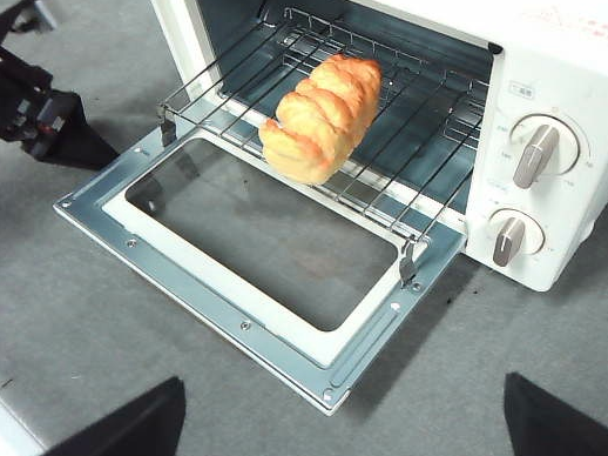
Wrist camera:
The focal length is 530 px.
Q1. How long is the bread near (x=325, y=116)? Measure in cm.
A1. 11cm

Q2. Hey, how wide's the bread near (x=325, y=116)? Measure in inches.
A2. 2in

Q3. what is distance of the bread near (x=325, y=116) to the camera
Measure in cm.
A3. 35cm

